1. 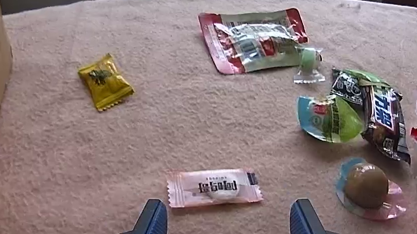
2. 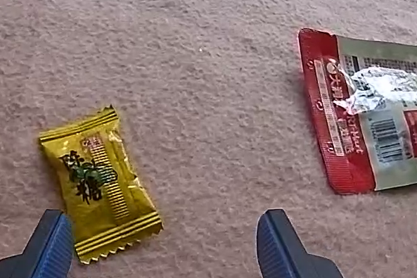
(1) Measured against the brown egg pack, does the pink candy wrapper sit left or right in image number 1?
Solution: left
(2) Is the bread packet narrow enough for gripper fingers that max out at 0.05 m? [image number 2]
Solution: yes
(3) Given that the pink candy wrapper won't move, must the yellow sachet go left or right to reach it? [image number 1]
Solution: right
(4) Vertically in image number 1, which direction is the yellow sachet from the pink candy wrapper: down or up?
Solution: up
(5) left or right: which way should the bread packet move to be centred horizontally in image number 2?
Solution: right
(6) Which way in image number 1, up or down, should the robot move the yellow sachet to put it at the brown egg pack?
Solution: down
